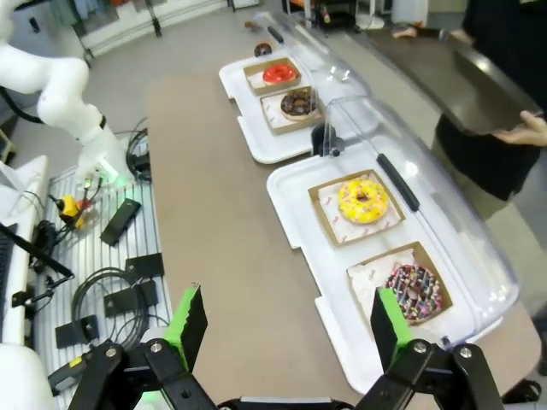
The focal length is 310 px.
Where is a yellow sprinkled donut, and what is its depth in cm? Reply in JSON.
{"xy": [363, 200], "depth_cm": 57.5}
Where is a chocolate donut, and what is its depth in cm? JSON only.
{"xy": [299, 104], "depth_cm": 73.5}
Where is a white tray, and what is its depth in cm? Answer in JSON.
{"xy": [289, 183], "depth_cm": 62.7}
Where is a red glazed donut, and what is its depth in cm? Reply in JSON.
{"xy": [279, 73], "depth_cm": 81.2}
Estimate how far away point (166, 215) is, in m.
0.639
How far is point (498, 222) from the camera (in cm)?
138.8
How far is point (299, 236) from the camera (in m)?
0.561
